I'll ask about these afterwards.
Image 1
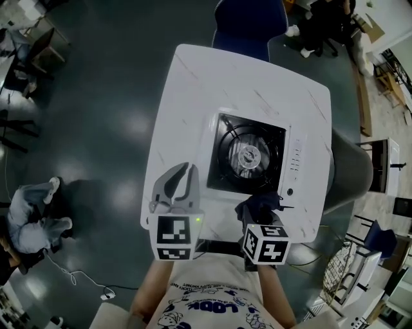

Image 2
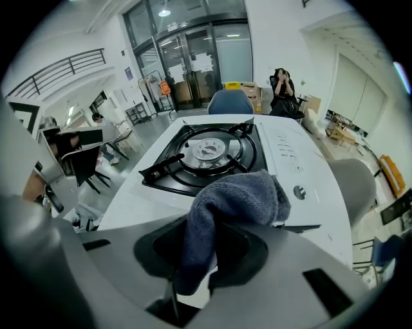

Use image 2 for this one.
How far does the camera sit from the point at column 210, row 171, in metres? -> 0.151
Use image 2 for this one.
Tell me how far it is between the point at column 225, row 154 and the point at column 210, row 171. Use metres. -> 0.045
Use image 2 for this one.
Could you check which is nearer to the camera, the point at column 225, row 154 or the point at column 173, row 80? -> point at column 225, row 154
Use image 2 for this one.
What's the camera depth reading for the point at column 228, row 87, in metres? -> 2.086
